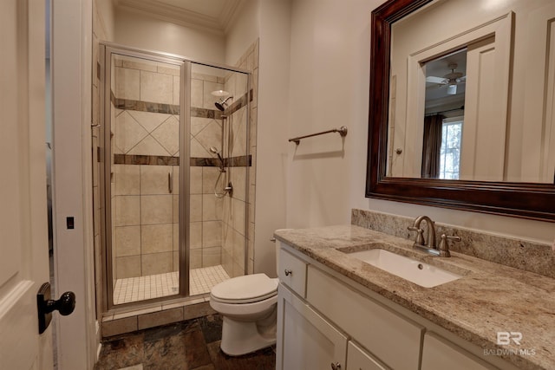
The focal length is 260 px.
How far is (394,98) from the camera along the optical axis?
1363mm

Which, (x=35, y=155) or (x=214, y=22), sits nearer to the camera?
(x=35, y=155)

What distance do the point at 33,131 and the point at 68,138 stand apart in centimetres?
107

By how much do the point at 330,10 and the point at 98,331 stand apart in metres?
2.66

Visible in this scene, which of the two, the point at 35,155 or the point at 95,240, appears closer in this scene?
the point at 35,155

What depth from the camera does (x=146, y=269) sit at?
251cm

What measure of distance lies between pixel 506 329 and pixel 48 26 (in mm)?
2125

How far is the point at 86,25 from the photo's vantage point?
1405 mm

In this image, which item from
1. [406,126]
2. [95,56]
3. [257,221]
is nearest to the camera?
[406,126]

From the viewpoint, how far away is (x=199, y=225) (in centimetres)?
255

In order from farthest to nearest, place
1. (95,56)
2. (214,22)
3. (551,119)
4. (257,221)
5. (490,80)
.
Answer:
(214,22) → (257,221) → (95,56) → (490,80) → (551,119)

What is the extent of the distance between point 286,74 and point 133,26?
5.54 ft

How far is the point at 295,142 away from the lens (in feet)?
7.22

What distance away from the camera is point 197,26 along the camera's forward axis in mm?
2877

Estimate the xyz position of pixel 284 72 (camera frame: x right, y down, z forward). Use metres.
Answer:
(0.06, -0.98, 2.29)

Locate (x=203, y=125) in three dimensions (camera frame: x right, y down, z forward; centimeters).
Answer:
(-70, -57, 251)

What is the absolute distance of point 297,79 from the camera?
2.18m

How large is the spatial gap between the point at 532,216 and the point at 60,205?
2037 millimetres

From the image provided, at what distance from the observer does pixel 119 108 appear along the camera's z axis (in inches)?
86.5

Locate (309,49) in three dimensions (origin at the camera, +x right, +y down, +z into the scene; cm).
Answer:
(24, -103, 202)

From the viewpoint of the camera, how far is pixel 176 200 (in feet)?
7.72

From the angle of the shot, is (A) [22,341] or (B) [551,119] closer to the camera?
(A) [22,341]

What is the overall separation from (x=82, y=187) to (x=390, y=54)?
1.78m
